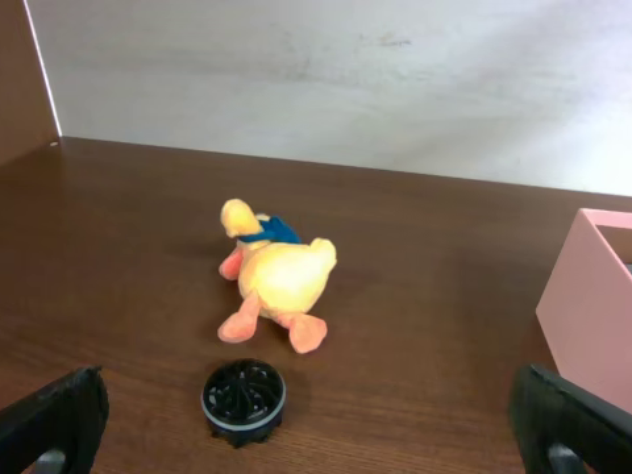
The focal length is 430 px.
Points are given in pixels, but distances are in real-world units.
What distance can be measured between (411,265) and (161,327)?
0.781 feet

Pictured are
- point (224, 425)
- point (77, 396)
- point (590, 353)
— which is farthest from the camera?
point (590, 353)

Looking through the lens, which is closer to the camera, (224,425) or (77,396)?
(77,396)

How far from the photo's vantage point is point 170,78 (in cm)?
60.6

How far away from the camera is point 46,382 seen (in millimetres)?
290

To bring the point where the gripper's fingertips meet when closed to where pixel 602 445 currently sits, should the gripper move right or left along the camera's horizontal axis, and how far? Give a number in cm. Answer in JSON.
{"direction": "right", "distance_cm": 4.7}

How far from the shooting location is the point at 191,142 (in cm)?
65.4

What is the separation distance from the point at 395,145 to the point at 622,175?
0.297m

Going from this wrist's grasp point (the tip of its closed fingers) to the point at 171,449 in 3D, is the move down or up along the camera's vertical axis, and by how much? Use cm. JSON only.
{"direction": "down", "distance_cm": 9.4}

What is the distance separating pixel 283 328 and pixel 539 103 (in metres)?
0.431

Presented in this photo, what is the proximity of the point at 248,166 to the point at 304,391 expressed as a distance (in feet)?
1.268

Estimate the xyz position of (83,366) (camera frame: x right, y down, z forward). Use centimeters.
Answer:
(-16.7, 9.3, 30.3)

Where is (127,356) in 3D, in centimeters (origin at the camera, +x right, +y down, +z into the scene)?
(-14.0, 8.8, 31.3)

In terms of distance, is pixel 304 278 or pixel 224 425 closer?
pixel 224 425

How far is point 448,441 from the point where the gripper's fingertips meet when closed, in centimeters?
21.3

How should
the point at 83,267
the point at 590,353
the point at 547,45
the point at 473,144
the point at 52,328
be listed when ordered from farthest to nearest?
the point at 473,144 → the point at 547,45 → the point at 83,267 → the point at 52,328 → the point at 590,353

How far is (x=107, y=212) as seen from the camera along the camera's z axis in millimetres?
487

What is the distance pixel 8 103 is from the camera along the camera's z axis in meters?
0.585

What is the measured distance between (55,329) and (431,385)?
0.290 m

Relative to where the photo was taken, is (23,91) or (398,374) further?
(23,91)

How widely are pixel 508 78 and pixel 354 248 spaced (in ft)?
0.972

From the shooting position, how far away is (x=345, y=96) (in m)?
0.575

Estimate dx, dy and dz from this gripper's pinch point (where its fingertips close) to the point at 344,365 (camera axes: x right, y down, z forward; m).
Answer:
(0.023, 0.060, 0.219)

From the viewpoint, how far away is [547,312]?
0.357 m

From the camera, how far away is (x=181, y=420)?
0.270 metres

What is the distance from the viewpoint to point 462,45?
51.6 centimetres

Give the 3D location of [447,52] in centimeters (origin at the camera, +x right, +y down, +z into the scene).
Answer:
(16.0, -22.6, 52.3)
